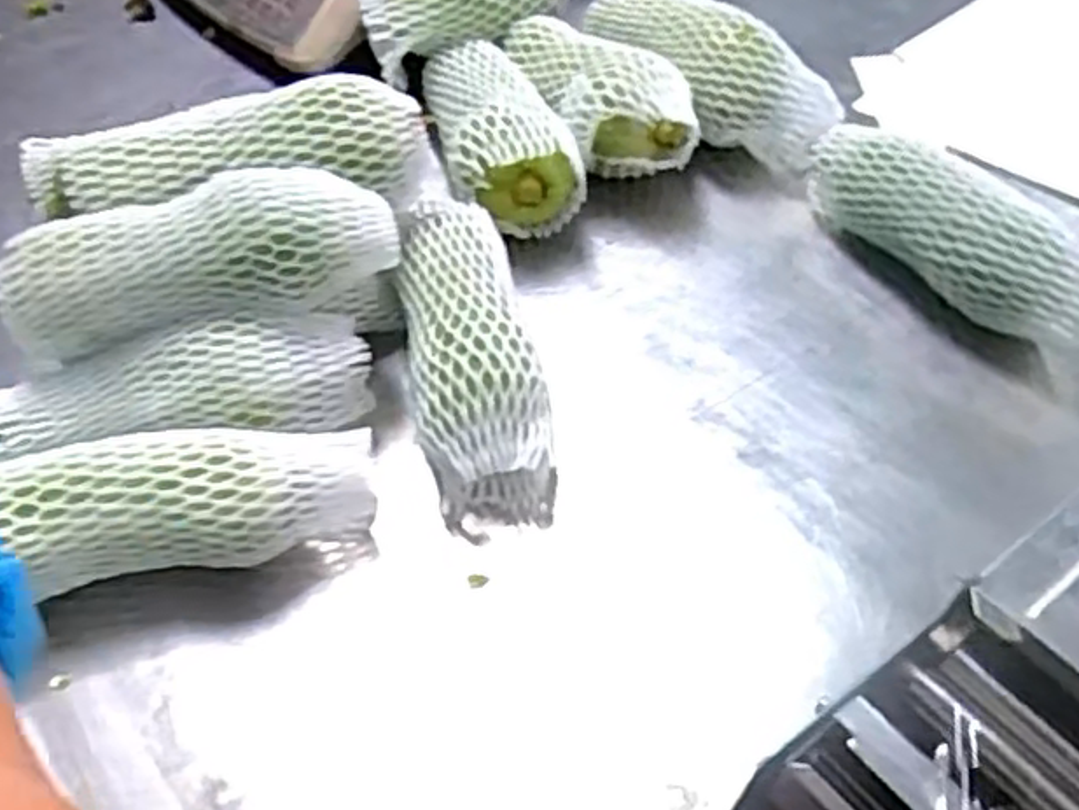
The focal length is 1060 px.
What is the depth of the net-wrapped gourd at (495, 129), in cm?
80.8
